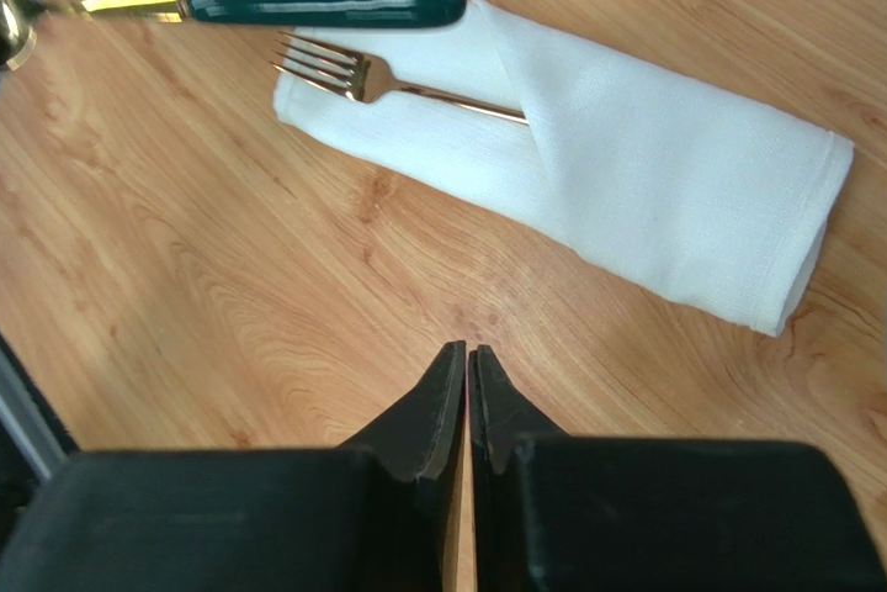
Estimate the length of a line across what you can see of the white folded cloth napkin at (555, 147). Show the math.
Physical size ≈ 8.2 cm
Endpoints: (527, 224), (594, 42)
Apparent size = √((594 − 527)² + (224 − 42)²) = 194 px
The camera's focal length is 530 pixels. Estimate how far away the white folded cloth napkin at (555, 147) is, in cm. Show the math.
Distance = focal length × physical size ÷ apparent size = 530 × 8.2 ÷ 194 = 22.4 cm
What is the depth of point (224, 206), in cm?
32.4
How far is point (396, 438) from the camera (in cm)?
8.3
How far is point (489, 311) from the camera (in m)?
0.261
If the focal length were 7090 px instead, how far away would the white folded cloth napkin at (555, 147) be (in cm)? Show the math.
Distance = focal length × physical size ÷ apparent size = 7090 × 8.2 ÷ 194 = 299.7 cm
